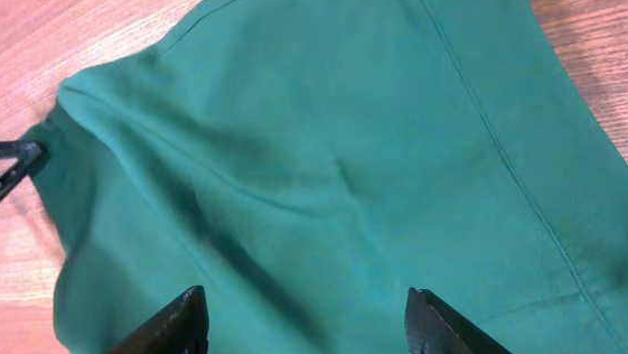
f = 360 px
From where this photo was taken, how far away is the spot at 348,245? It's roughly 23.0cm from the lens.
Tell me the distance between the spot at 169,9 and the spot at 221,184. Just about 14.7cm.
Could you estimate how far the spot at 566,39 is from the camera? Roughly 17.4cm.
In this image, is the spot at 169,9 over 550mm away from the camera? No
